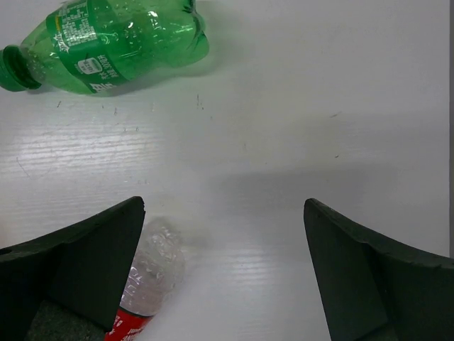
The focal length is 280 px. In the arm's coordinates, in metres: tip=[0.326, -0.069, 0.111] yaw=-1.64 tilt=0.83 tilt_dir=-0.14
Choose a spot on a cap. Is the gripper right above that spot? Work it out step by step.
Cap: at (16, 78)
Where the gripper would land: (219, 185)
Offset right in the image ≈ -0.148 m
Offset up in the image ≈ 0.083 m
Image right, in the arm's axes = (cos(yaw), sin(yaw)) = (cos(-1.64), sin(-1.64)) = (-0.069, -0.998)
Image up, in the arm's axes = (-sin(yaw), cos(yaw)) = (0.998, -0.069)
Move = offset right × image right + offset up × image up = -0.148 × (-0.069, -0.998) + 0.083 × (0.998, -0.069) = (0.093, 0.142) m
Target = tip + move = (0.326, -0.069) + (0.093, 0.142) = (0.419, 0.073) m
Length of the move = √(0.093² + 0.142²) = 0.170 m
Lined up (within 0.02 m)? 0.170 ≥ 0.02, so no
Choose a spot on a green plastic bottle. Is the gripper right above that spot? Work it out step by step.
Green plastic bottle: at (93, 45)
Where the gripper would land: (219, 185)
Offset right in the image ≈ -0.081 m
Offset up in the image ≈ 0.096 m
Image right, in the arm's axes = (cos(yaw), sin(yaw)) = (cos(-1.64), sin(-1.64)) = (-0.069, -0.998)
Image up, in the arm's axes = (-sin(yaw), cos(yaw)) = (0.998, -0.069)
Move = offset right × image right + offset up × image up = -0.081 × (-0.069, -0.998) + 0.096 × (0.998, -0.069) = (0.101, 0.074) m
Target = tip + move = (0.326, -0.069) + (0.101, 0.074) = (0.427, 0.005) m
Length of the move = √(0.101² + 0.074²) = 0.125 m
Lined up (within 0.02 m)? 0.125 ≥ 0.02, so no
